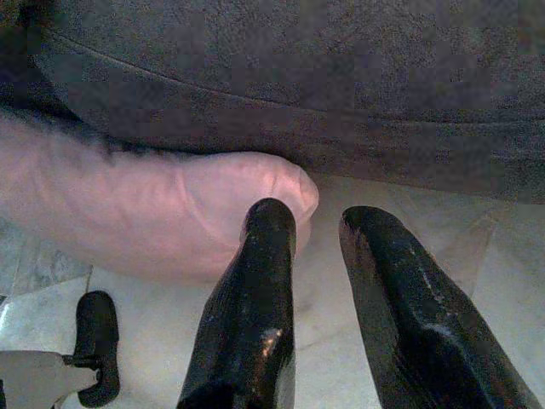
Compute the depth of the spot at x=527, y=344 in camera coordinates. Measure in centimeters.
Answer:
Approximately 60.2 cm.
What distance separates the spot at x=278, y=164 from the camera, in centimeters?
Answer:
Approximately 31.0 cm.
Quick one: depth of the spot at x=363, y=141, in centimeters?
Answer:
Approximately 27.9 cm.
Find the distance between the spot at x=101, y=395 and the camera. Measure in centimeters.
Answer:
Approximately 55.7 cm.
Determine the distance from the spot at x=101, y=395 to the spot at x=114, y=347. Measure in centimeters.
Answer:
Approximately 7.4 cm.
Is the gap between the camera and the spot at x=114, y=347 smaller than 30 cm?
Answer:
No.
